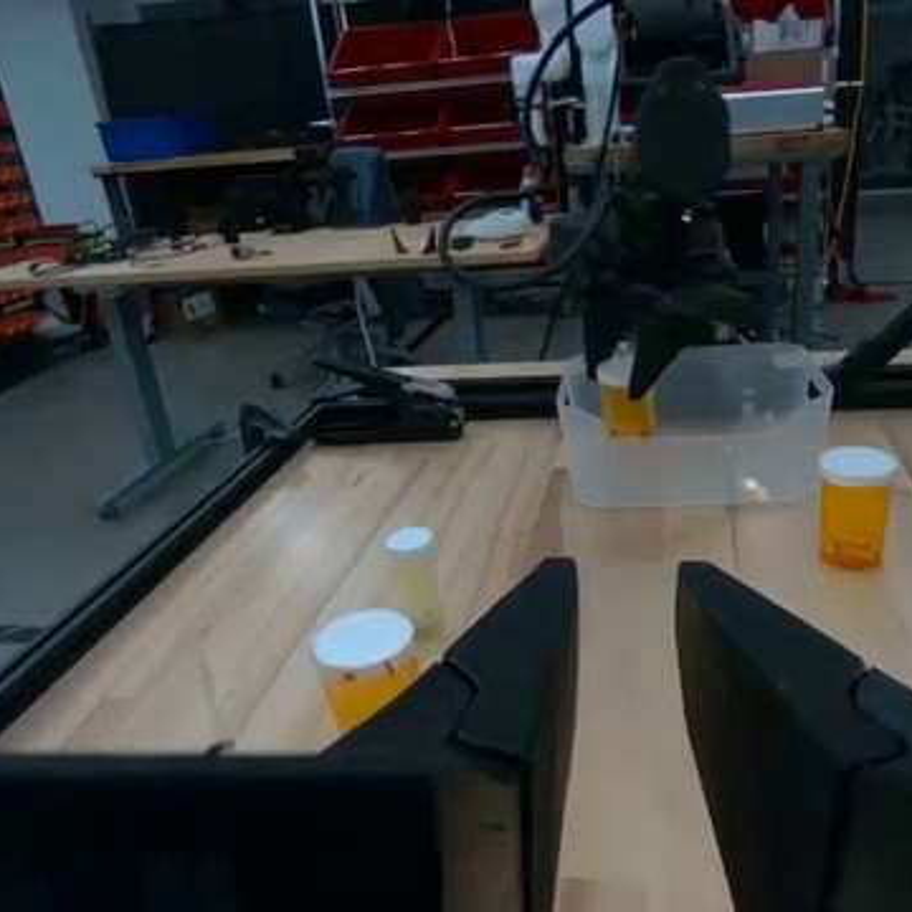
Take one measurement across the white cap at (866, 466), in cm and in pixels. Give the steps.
Physical size: about 4.6 cm
Endpoints: (819, 466), (898, 466)
Size in pixels = 898 - 819 = 79 px
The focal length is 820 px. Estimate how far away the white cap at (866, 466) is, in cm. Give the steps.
Distance from the camera = focal length * physical size / size in pixels = 820 * 4.6 / 79 = 47.7 cm
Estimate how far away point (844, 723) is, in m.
0.064
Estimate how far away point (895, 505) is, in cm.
57.8
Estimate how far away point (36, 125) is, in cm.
423.6
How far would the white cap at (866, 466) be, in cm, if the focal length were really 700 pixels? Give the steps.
Distance from the camera = focal length * physical size / size in pixels = 700 * 4.6 / 79 = 40.8 cm
